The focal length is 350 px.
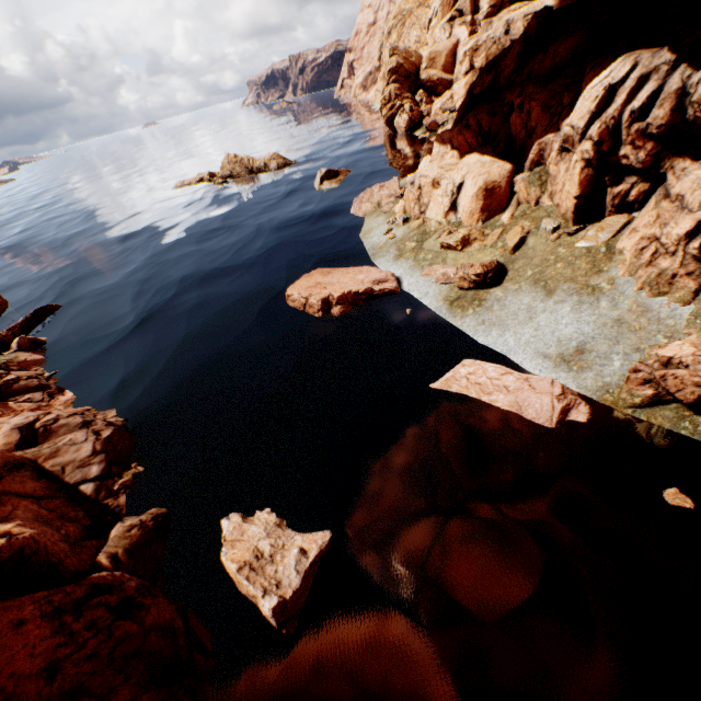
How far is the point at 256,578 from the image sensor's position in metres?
7.13

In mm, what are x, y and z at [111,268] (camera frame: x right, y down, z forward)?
(-18009, -6140, 26375)

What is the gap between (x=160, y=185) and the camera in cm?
5109

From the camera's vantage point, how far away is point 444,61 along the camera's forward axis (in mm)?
40750

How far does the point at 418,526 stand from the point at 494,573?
5.44 feet

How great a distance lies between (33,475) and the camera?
9.52 meters

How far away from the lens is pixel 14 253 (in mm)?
37156

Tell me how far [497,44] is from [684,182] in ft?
121

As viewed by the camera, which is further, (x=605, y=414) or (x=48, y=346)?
(x=48, y=346)

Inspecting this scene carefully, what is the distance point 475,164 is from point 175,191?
4285 centimetres

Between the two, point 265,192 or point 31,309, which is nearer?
point 31,309

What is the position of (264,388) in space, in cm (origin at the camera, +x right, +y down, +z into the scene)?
(-304, 134, 1241)

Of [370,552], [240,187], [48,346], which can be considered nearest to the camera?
[370,552]

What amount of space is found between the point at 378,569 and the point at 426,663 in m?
1.68

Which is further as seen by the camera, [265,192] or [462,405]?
[265,192]

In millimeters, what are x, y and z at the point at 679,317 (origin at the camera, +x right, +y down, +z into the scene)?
(8400, -853, 8945)

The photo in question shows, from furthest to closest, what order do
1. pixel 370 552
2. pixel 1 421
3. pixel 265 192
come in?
pixel 265 192 → pixel 1 421 → pixel 370 552

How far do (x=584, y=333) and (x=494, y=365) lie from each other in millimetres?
2786

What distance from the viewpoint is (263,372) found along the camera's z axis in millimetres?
13094

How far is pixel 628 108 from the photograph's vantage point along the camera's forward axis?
960 centimetres

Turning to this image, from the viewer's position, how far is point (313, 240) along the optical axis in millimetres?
22188

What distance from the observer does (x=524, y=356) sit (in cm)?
1082

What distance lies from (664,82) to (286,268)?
16022mm
